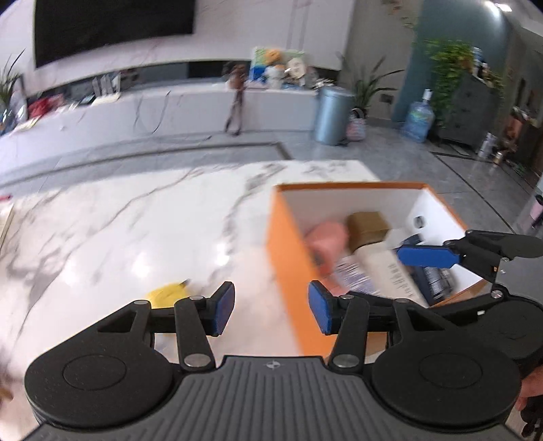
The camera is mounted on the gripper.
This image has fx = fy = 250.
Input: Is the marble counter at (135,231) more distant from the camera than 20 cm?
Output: yes
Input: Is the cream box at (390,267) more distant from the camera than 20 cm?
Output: yes
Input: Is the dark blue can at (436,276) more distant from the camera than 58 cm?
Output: no
